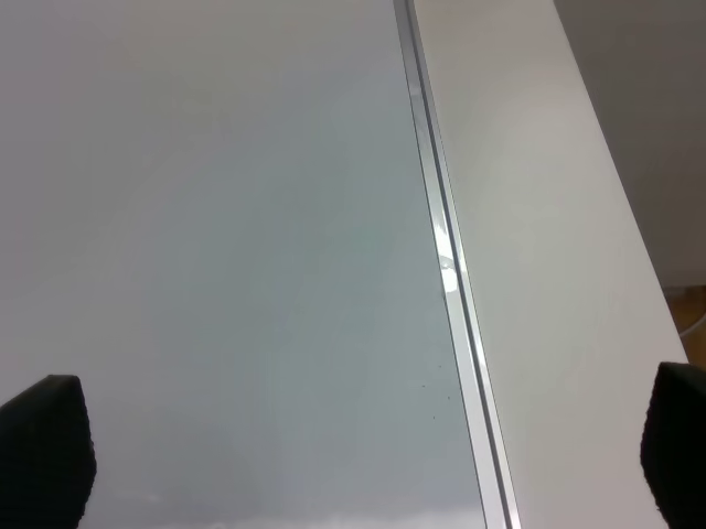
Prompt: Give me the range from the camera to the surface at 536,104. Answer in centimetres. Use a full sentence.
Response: The picture puts the surface at 536,104 at a depth of 58.6cm.

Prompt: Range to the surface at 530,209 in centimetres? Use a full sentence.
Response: The range from the camera to the surface at 530,209 is 51.1cm.

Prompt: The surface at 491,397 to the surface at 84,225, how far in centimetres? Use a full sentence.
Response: As the crow flies, the surface at 491,397 to the surface at 84,225 is 29.5cm.

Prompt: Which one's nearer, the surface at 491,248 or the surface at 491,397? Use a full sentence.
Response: In this photo, of the surface at 491,248 and the surface at 491,397, the one closer to the camera is the surface at 491,397.

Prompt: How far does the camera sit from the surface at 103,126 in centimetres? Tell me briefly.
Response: The surface at 103,126 sits 52.1cm from the camera.

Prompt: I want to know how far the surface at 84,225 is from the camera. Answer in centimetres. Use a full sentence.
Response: In this image, the depth of the surface at 84,225 is roughly 46.4cm.

